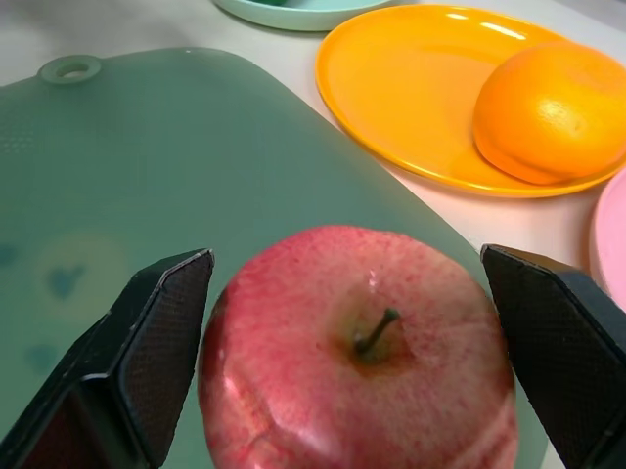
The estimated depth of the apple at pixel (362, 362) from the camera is 8 cm.
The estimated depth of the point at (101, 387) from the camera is 6 cm.
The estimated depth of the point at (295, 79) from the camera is 27 cm.
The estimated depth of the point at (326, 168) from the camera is 21 cm.
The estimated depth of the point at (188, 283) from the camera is 8 cm.
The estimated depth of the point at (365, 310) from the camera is 9 cm.
